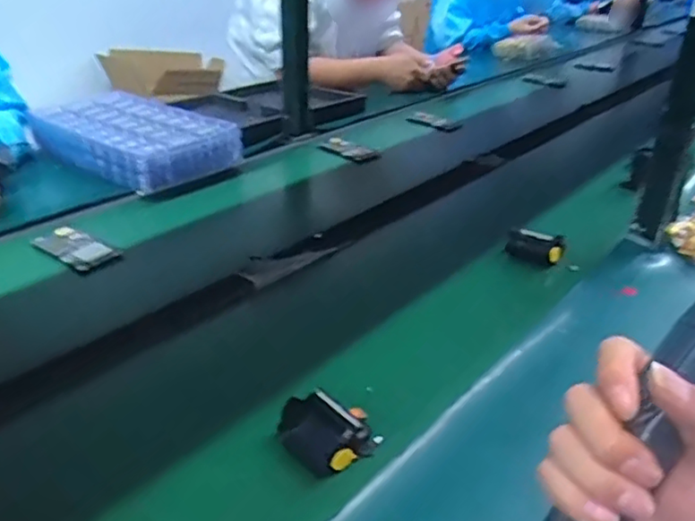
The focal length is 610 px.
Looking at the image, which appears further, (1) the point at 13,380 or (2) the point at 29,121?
(2) the point at 29,121

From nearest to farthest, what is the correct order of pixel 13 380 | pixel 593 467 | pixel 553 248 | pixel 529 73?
1. pixel 593 467
2. pixel 13 380
3. pixel 553 248
4. pixel 529 73

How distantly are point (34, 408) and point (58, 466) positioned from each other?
3.04 inches

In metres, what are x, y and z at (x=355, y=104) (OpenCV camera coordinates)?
(0.018, -0.366, 1.424)

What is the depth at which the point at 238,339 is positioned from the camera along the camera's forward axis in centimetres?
82.8

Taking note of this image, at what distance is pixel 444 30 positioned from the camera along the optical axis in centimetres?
225.7

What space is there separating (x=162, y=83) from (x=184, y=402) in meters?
1.838

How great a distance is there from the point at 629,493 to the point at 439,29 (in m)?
2.255

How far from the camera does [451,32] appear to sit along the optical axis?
7.252 feet

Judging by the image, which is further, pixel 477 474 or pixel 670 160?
pixel 670 160

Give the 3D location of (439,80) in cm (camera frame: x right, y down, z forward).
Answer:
(24.7, -48.6, 163.8)

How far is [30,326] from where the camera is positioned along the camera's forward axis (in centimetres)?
74.2

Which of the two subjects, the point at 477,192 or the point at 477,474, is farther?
the point at 477,192

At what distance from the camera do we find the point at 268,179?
3.964ft

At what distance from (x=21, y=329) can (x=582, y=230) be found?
1.011 meters

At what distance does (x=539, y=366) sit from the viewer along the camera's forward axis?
638mm

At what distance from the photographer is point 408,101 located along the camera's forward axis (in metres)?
1.657

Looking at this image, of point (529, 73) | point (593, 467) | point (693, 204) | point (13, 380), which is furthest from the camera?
point (529, 73)

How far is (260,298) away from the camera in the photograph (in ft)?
2.705

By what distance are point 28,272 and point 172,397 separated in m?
0.241

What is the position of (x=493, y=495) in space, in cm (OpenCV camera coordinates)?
(12.1, 19.6, 50.7)

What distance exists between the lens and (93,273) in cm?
79.1

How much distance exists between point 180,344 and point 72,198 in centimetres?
53.2
